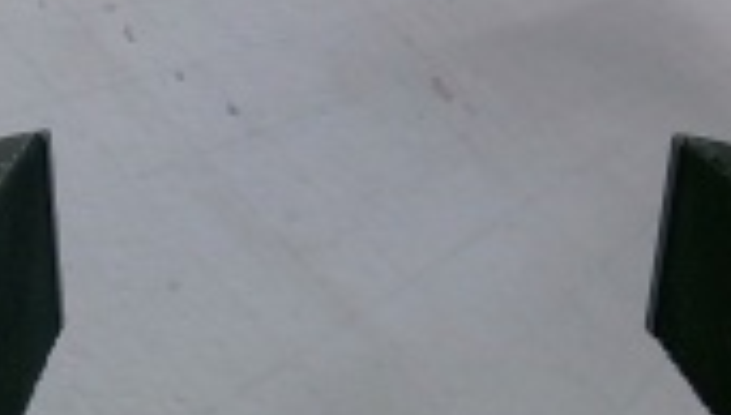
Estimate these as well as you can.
Pixel (498, 228) sits 9 inches from the camera.
The depth of pixel (510, 156) exceeds that of pixel (728, 361) by 6 inches.
The depth of pixel (438, 143) is 10 inches.
Of pixel (562, 96) and pixel (374, 198), the camera is closer to pixel (374, 198).
From the viewpoint of this photo, pixel (502, 271) is 9 inches away.
distance from pixel (498, 228) to pixel (562, 96) is roughly 3 inches
The distance from pixel (438, 143) to pixel (728, 361) is 6 inches.
